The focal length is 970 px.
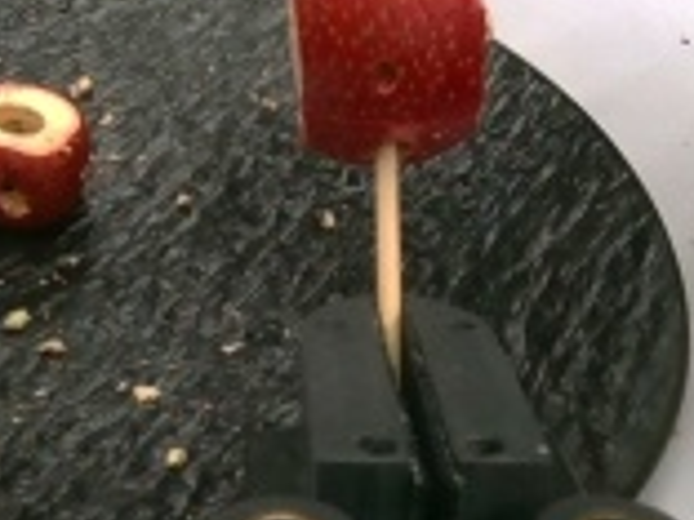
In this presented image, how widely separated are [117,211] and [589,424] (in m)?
0.108

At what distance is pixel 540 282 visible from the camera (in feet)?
0.700

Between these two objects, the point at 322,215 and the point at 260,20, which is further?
the point at 260,20

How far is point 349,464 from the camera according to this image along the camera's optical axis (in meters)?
0.073

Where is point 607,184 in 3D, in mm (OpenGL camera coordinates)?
(61, 17, -234)

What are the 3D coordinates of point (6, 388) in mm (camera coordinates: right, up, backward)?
(-61, -23, -167)

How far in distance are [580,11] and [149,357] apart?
0.225 meters

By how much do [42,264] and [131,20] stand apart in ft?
0.291

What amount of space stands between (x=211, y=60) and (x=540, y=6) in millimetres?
136

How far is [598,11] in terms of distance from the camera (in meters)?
0.346

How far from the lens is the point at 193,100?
0.798ft

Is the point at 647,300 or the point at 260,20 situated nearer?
the point at 647,300

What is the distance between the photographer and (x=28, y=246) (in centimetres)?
19.6

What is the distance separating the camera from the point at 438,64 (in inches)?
3.45

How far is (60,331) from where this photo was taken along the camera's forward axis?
18.2cm

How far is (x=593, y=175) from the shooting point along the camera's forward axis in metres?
0.236

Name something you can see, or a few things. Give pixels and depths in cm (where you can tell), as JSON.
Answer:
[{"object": "red fruit chunk", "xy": [375, 20], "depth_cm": 8.6}, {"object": "thin wooden skewer", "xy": [389, 251]}]
